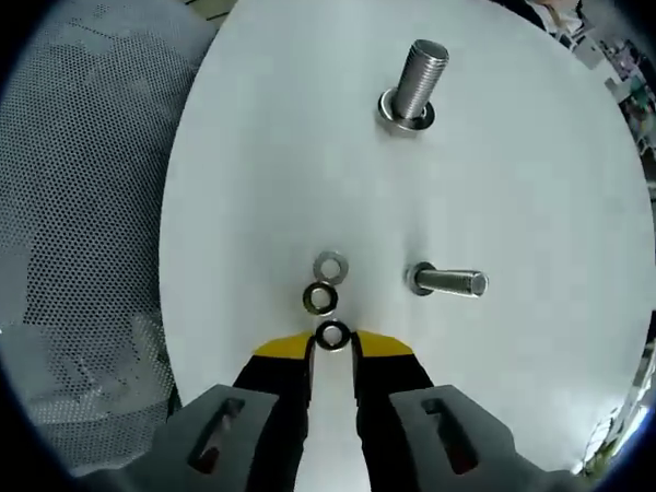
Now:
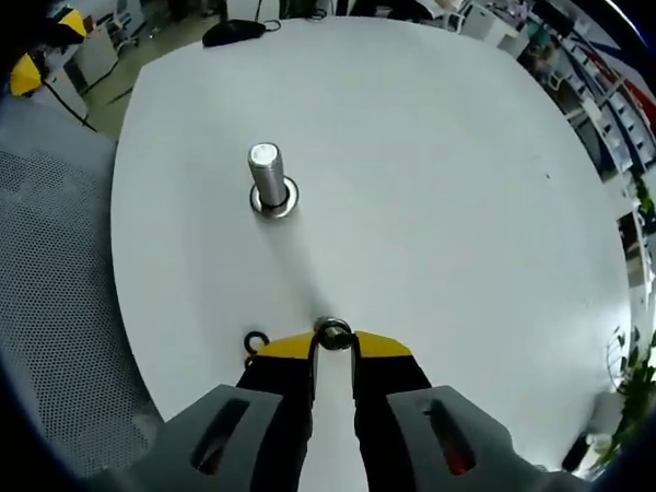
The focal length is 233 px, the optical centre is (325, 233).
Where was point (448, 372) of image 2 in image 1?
[502, 375]
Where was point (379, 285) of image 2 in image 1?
[484, 250]
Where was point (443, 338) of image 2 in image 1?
[514, 335]
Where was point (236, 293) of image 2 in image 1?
[328, 200]
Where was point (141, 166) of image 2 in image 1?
[243, 50]
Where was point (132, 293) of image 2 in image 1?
[188, 170]
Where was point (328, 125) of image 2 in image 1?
[460, 75]
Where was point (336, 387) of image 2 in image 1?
hidden
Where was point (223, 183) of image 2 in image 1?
[343, 83]
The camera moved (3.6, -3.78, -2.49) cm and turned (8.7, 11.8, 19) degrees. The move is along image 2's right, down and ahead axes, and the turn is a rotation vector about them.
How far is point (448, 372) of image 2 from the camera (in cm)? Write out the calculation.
In image 1: (502, 375)
Lens distortion: too large to triangulate
Depth ~ 15.0 cm
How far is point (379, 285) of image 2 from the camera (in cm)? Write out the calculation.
In image 1: (484, 250)
Lens distortion: too large to triangulate
Depth ~ 16.8 cm
